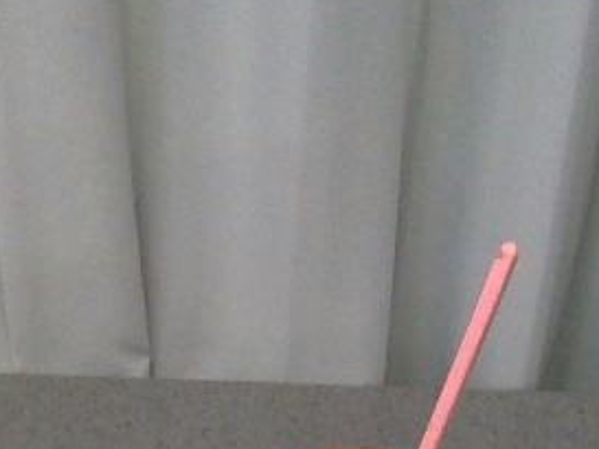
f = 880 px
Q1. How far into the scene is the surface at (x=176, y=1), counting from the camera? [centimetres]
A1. 54.0 centimetres

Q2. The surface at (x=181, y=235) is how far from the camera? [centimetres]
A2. 60.1 centimetres

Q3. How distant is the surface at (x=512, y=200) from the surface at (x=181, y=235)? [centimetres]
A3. 22.2 centimetres

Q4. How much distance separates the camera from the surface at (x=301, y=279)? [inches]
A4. 23.2 inches

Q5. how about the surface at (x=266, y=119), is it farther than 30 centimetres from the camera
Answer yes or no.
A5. yes

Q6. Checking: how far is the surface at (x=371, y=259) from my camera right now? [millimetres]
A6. 595 millimetres

